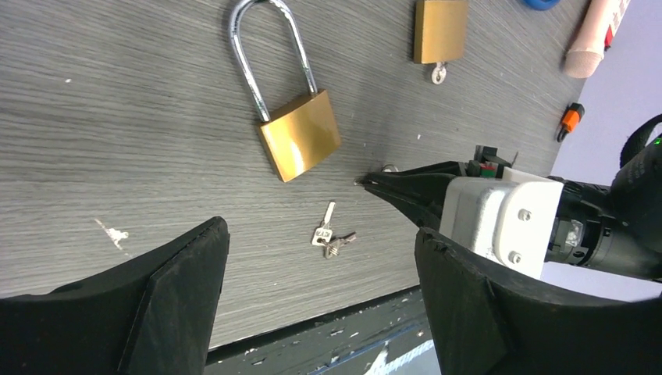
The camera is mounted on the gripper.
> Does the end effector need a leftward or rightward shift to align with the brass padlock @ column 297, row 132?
Left
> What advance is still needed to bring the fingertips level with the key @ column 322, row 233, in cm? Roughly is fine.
8 centimetres
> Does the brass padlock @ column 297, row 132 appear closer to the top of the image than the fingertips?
Yes
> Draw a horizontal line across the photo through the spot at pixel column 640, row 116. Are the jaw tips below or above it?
Below
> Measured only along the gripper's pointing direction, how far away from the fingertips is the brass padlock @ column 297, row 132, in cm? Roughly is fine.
9 centimetres
